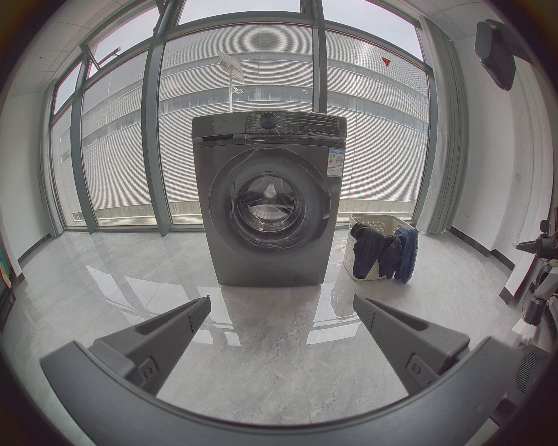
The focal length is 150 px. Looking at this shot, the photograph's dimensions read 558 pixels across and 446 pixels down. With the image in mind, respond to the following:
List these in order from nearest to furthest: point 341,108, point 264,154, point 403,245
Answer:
point 264,154 < point 403,245 < point 341,108

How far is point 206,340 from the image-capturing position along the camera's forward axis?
0.504 m

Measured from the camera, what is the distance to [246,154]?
0.517 meters

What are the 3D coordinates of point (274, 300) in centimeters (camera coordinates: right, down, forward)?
(-2.2, 40.1, 73.3)

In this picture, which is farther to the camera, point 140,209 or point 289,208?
point 140,209

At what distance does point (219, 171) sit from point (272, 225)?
31.3cm

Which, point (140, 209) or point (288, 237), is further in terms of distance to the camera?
point (140, 209)

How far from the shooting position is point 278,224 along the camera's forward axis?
65.7 centimetres

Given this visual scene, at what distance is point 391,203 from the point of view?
59.70 inches

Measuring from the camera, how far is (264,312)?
662mm

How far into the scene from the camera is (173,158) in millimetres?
1168

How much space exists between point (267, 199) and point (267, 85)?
1098 mm

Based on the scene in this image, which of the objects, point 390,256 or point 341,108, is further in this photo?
point 341,108

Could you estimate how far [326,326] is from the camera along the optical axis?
583mm

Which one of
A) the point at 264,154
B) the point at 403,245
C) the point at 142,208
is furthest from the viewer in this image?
the point at 142,208

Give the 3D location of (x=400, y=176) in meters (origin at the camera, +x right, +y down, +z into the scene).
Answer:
(1.386, -0.532, 1.382)

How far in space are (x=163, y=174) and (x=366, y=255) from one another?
5.790 ft

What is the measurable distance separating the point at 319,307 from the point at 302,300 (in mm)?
96

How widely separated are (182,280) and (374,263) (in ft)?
3.742

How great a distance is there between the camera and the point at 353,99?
1041 millimetres

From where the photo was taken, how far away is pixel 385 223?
0.918 m

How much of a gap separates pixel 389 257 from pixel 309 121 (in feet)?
2.468

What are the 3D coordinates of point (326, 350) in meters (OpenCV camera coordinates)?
(0.193, 0.516, 0.482)
